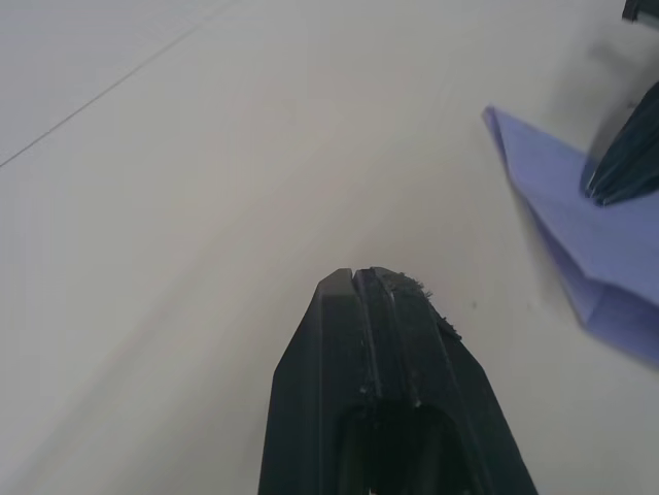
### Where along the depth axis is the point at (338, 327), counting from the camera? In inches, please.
2.6 in

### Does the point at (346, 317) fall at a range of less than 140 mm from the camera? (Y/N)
Y

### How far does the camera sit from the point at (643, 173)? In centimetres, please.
13.8 cm

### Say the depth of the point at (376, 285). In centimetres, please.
7.5 cm

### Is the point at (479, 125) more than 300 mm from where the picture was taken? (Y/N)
N

